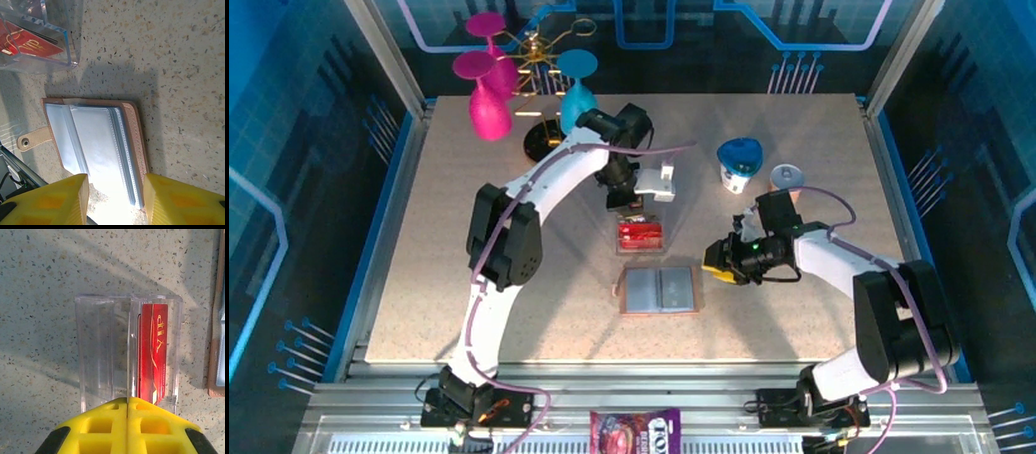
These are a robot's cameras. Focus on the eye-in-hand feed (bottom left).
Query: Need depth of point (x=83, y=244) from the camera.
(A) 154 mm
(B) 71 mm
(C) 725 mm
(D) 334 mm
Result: (A)
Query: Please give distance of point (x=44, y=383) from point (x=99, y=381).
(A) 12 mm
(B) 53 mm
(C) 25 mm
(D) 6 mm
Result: (B)
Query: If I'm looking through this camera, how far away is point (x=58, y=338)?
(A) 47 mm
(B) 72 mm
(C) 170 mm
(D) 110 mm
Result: (C)
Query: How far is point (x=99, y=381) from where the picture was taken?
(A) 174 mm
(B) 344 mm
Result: (A)
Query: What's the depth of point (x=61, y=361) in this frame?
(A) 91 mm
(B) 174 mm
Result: (B)
